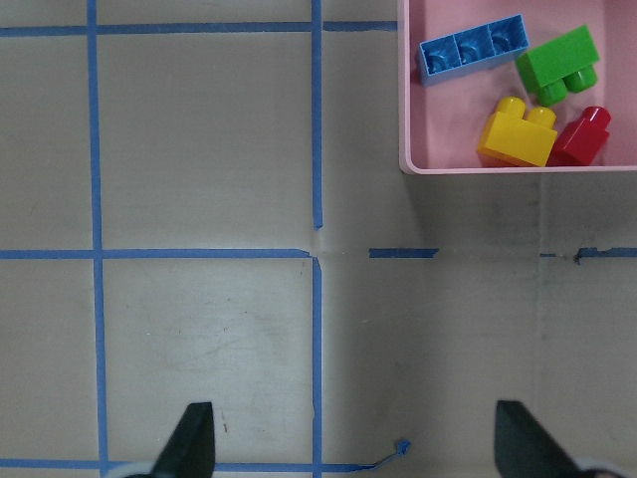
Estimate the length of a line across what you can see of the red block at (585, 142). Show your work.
Actual size ≈ 3.9 cm
Opposite edges: (564, 128), (598, 151)
Size in the image = √((598 − 564)² + (151 − 128)²) = 41 px
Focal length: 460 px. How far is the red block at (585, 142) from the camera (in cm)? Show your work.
Distance from the camera = focal length × actual size ÷ size in the image = 460 × 3.9 ÷ 41 = 43.8 cm
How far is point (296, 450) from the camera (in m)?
0.511
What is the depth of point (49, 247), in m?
0.506
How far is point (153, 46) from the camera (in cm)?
49.1
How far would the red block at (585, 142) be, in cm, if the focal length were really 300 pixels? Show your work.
Distance from the camera = focal length × actual size ÷ size in the image = 300 × 3.9 ÷ 41 = 28.5 cm
